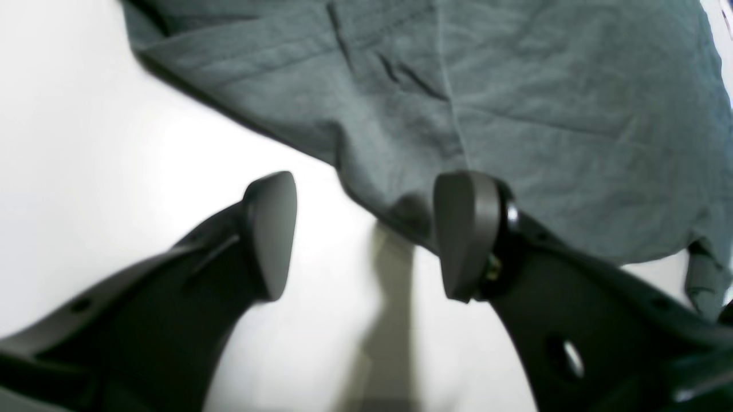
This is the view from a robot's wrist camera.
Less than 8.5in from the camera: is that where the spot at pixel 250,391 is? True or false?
True.
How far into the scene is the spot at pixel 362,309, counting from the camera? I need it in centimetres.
About 12.9cm from the camera.
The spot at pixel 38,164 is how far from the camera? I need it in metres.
I'd estimate 0.091m.
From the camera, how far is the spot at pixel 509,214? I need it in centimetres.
About 7.9cm from the camera.
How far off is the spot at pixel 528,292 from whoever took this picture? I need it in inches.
Around 3.0in.
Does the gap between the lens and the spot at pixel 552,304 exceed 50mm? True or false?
True.
